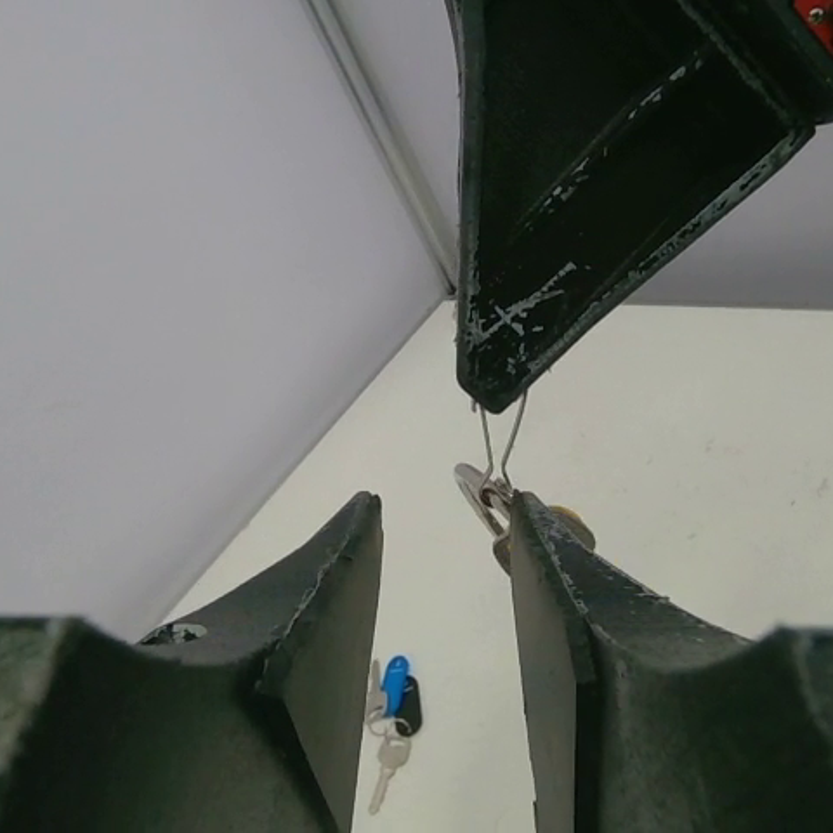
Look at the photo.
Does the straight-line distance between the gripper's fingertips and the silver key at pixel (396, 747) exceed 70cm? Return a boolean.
False

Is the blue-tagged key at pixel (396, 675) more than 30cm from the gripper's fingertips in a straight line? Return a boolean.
True

